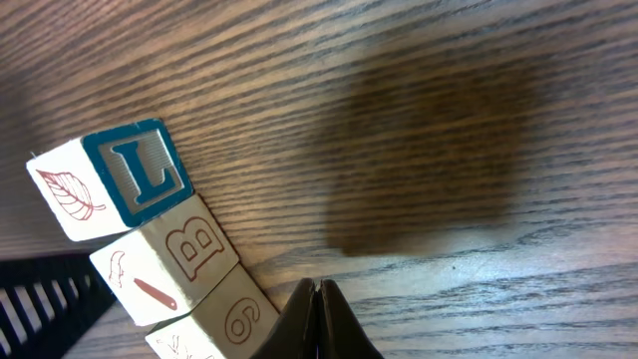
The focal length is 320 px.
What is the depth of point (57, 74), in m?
0.12
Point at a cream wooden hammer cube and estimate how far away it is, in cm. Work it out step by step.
Pixel: (164, 264)
Edges: (143, 225), (194, 306)
Span in pixels = sqrt((194 - 143)**2 + (306 - 225)**2) = 96 px
Real span ~ 3.0 cm
Distance = focal length * real span / span in pixels = 320 * 3.0 / 96 = 10.0 cm
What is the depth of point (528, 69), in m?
0.07
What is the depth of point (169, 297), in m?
0.10
